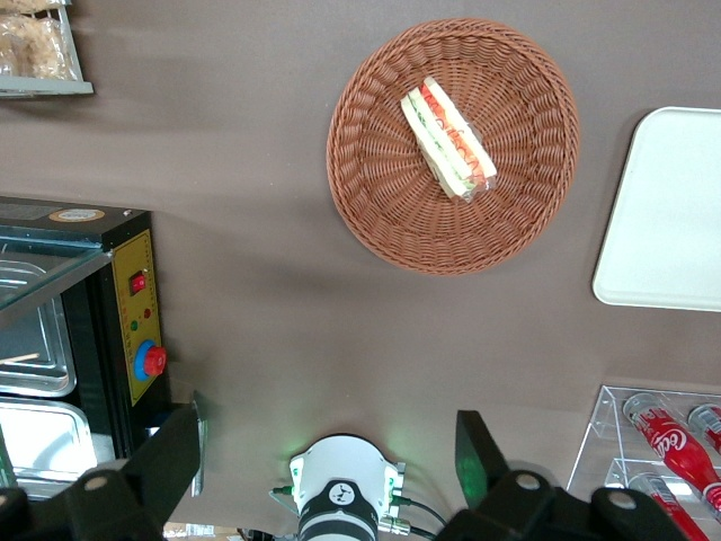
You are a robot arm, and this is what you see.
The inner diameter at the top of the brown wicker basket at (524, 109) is 27.4 cm.
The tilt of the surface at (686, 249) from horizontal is 0 deg.
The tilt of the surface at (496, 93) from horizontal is 5 deg.
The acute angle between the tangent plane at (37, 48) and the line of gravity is 79 deg.
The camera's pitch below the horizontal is 68 deg.
